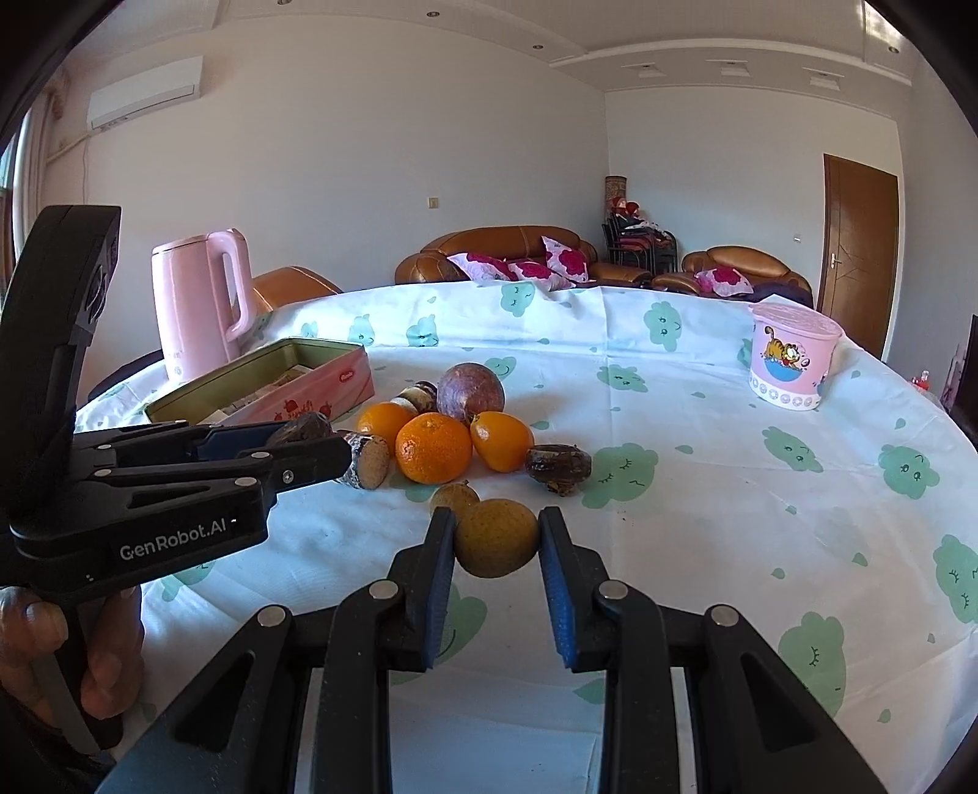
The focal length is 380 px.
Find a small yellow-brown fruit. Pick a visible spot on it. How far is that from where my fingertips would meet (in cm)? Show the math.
Where the fingertips would meet: at (496, 524), depth ≈ 12.9 cm
Small yellow-brown fruit: at (496, 538), depth ≈ 10.4 cm
Ahead = object depth - fingertip depth = 10.4 - 12.9 = -2.5 cm
Right of the fingertips ≈ 0.0 cm
Down from the fingertips ≈ -0.3 cm
Distance = √(ahead² + right² + down²) = √((-2.5)² + 0.0² + (-0.3)²) = 2.5 cm
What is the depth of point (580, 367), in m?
0.363
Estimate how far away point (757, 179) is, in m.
2.501
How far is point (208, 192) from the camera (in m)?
1.408
